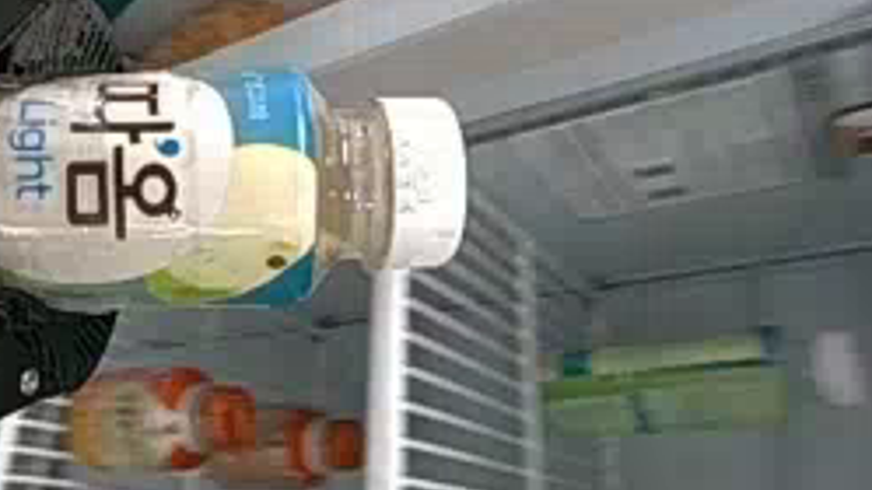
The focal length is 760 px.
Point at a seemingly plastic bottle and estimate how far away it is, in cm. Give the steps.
Pixel: (309, 446)
Edges: (285, 407), (285, 488)
Size in pixels = 488 - 407 = 81 px
Actual size ≈ 6.3 cm
Distance = focal length · actual size / size in pixels = 760 · 6.3 / 81 = 59.1 cm
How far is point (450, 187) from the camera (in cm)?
16.3
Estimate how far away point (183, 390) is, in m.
0.48
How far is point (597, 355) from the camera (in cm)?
47.1
